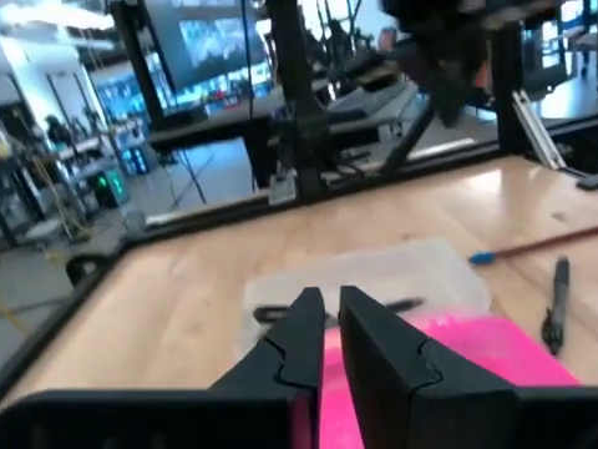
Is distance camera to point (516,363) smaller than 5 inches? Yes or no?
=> No
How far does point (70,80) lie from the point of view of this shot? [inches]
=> Approximately 178.2 inches
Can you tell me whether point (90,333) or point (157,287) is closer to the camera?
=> Point (90,333)
